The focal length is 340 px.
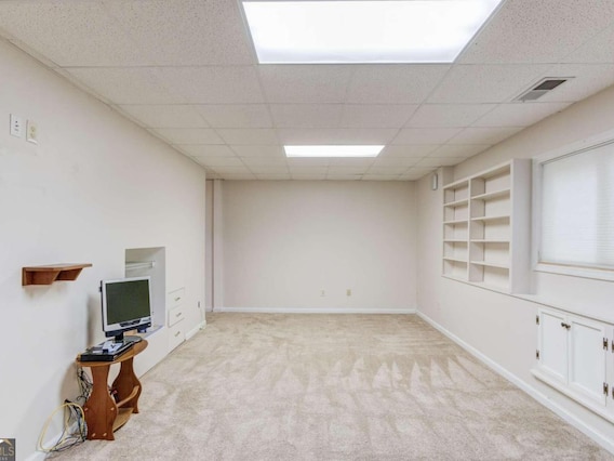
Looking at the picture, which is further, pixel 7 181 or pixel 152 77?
pixel 152 77

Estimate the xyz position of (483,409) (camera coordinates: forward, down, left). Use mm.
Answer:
(2942, 1536, -1512)

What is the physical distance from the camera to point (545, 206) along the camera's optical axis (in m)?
3.35

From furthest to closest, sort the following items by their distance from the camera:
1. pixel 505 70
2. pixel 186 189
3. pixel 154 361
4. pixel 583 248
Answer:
pixel 186 189
pixel 154 361
pixel 583 248
pixel 505 70

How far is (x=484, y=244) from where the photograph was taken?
14.3ft

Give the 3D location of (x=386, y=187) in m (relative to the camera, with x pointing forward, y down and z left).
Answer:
(6.65, -0.84, -1.55)

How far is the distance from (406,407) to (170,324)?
2.89 meters

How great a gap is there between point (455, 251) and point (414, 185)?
188 cm

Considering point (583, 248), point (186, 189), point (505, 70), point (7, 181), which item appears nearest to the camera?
point (7, 181)

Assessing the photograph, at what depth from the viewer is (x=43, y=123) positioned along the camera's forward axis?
216cm

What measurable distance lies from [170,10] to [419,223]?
18.7 feet

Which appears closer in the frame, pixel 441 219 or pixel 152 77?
pixel 152 77

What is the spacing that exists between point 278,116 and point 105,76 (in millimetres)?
1374

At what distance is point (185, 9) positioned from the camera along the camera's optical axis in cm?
162

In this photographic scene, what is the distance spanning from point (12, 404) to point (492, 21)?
3.40 meters

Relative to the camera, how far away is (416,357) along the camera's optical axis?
4198mm

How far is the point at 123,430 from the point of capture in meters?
2.49

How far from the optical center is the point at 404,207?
665 cm

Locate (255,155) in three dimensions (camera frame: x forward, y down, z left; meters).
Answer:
(4.48, -1.01, 0.70)

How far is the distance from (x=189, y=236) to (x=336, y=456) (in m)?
3.50

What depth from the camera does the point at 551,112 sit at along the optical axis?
118 inches

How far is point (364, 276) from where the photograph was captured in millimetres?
6640

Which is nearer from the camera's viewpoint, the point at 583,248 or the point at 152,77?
the point at 152,77
